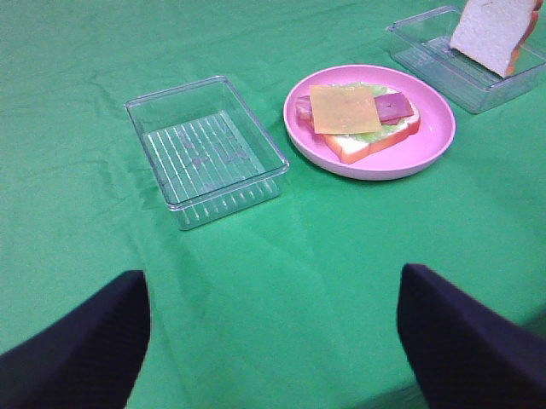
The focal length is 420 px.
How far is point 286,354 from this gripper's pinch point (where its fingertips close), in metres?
0.263

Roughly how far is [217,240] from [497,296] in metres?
0.273

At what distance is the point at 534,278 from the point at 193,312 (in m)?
0.325

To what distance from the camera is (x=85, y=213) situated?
0.462 m

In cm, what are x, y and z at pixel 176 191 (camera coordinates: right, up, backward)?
(-10.9, -0.6, -48.2)

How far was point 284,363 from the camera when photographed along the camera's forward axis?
35.4 cm

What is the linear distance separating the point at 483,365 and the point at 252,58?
645 mm

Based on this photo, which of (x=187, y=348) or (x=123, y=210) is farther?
(x=123, y=210)

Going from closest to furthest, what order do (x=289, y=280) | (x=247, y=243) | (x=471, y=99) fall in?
(x=289, y=280), (x=247, y=243), (x=471, y=99)

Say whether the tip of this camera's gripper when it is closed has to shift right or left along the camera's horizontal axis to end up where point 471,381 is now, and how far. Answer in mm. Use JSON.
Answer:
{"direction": "right", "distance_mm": 39}

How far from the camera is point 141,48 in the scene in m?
0.696

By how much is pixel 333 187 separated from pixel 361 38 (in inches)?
13.73

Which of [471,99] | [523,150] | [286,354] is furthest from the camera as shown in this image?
[471,99]

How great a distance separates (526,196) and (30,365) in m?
0.522

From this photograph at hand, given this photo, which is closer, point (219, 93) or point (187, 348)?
point (187, 348)

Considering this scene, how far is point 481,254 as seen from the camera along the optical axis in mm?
425

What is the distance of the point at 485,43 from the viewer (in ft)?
2.064

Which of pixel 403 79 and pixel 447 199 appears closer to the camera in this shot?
pixel 447 199

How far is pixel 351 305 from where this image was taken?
0.388m

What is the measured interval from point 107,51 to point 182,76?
0.149 meters

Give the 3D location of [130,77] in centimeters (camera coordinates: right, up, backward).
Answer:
(-21.2, 16.4, -63.9)

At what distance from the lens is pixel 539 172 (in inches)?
19.76

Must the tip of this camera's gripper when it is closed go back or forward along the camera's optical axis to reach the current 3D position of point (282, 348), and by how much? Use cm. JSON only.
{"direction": "forward", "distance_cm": 24.1}

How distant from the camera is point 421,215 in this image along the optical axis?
45.8 cm

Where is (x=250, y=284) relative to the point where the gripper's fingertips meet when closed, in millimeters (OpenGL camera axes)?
(-20, -62, -282)

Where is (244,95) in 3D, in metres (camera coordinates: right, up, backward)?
(-0.039, 0.131, -0.607)

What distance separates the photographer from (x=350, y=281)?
1.328 ft
